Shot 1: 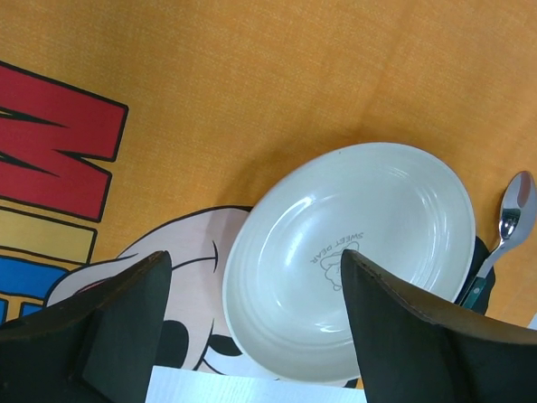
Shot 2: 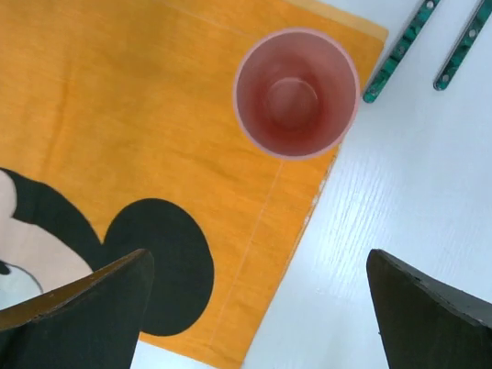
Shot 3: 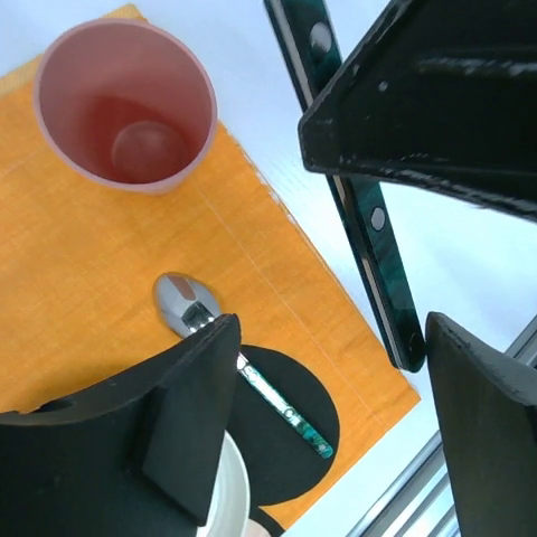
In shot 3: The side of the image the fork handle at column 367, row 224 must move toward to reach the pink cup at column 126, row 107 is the left.
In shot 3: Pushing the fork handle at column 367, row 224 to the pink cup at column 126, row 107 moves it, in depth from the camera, farther
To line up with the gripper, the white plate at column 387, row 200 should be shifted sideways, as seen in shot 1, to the left.
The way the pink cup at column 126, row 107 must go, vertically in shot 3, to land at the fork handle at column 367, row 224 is down.
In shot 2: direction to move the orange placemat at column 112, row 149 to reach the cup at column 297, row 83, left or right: right
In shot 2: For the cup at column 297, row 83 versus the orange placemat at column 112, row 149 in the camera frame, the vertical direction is up.
